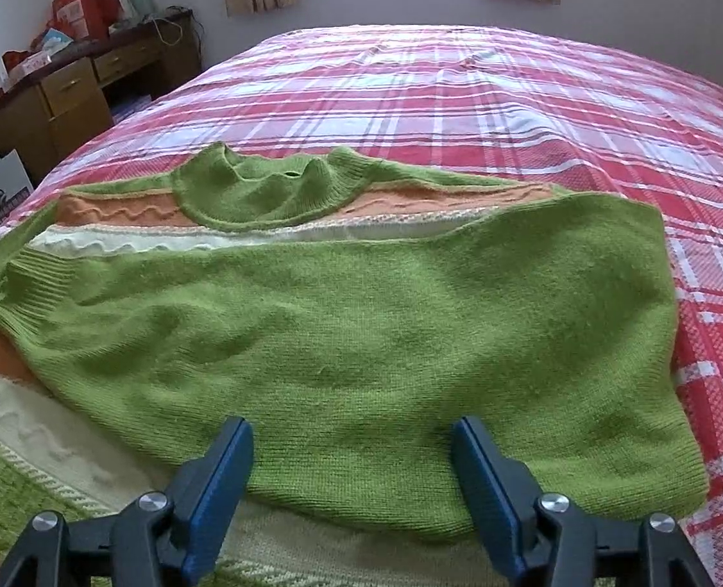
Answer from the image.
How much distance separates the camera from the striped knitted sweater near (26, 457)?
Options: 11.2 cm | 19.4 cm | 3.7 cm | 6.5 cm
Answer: 11.2 cm
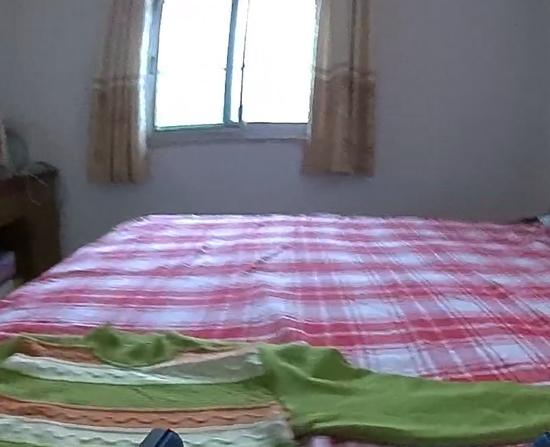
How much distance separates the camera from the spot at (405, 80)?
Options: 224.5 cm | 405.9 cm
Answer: 224.5 cm
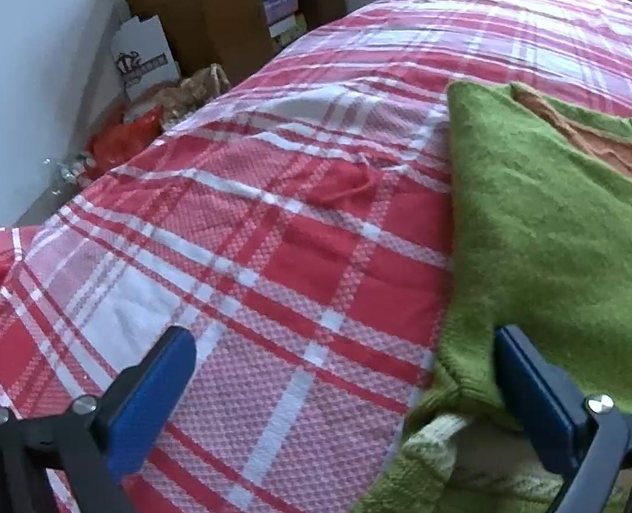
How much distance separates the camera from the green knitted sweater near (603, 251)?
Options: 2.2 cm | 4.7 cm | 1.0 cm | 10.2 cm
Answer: 10.2 cm
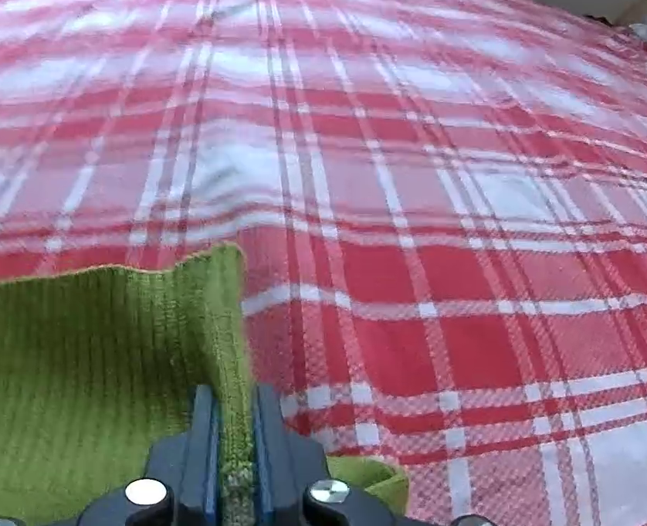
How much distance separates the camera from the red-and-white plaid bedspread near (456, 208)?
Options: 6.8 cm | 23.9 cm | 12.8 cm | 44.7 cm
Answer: 23.9 cm
